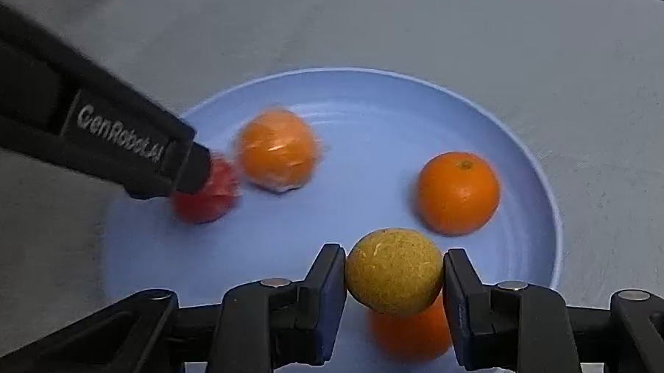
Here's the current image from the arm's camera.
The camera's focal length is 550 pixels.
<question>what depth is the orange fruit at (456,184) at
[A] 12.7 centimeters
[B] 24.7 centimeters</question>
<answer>B</answer>
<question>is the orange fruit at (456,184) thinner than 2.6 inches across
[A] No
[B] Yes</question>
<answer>B</answer>
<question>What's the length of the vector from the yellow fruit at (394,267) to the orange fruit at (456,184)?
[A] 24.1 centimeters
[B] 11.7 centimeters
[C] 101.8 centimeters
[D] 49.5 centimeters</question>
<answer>B</answer>
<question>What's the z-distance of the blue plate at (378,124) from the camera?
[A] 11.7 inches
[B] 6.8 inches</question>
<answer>A</answer>
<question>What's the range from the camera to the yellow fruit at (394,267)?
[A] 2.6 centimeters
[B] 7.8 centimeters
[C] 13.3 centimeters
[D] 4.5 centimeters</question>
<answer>C</answer>
